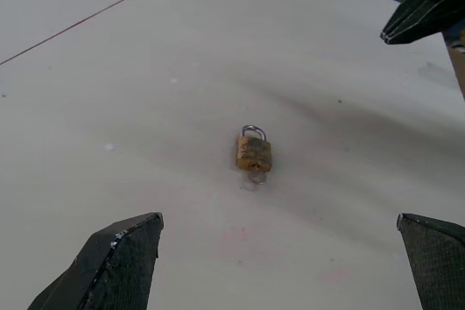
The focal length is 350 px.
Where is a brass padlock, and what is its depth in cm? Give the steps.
Position in the image: (253, 158)
Edges: (236, 154), (271, 154)
Apparent size = 271 − 236 = 35 px
Physical size ≈ 2.4 cm
Depth = focal length × physical size / apparent size = 350 × 2.4 / 35 = 24.0 cm
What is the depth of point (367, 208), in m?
0.23
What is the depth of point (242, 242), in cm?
18.5
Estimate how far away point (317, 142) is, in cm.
26.2
